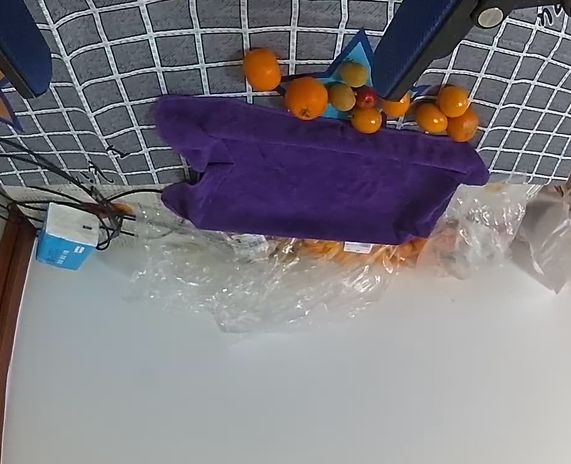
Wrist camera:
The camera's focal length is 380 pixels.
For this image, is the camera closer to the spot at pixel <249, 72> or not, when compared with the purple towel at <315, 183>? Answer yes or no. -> yes
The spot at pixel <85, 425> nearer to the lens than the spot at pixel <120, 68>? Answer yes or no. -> no
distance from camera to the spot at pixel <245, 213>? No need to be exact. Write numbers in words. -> fifty-four centimetres
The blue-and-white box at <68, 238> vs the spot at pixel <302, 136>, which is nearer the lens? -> the spot at pixel <302, 136>
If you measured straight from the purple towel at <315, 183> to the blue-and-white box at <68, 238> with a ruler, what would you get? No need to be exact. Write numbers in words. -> thirty-eight centimetres
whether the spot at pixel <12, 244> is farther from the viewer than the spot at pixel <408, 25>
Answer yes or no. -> yes
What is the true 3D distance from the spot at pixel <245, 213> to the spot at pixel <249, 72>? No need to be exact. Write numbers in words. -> twenty-six centimetres
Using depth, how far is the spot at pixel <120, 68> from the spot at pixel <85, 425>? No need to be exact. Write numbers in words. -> fifty-eight centimetres
